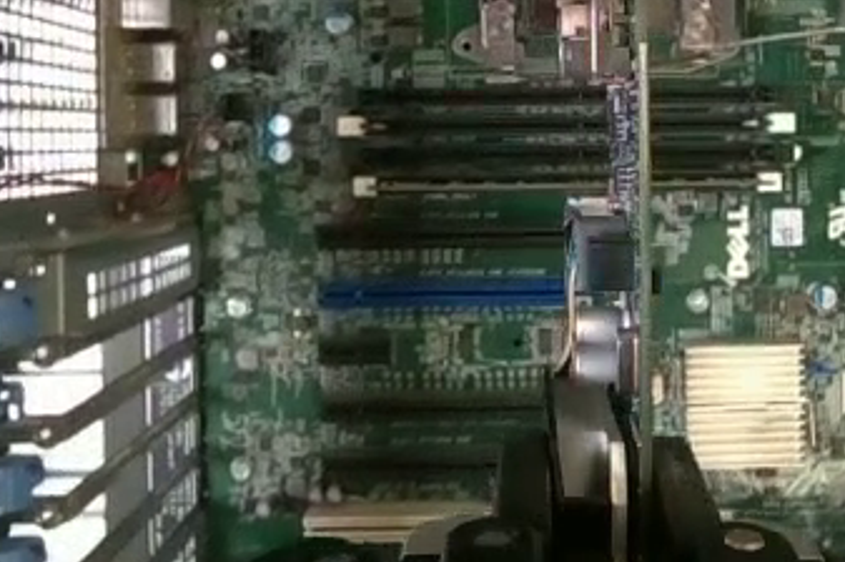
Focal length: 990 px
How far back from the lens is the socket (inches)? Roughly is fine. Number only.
14
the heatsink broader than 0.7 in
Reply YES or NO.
YES
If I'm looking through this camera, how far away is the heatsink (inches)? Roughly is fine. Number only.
14
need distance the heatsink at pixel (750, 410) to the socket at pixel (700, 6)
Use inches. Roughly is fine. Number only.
6
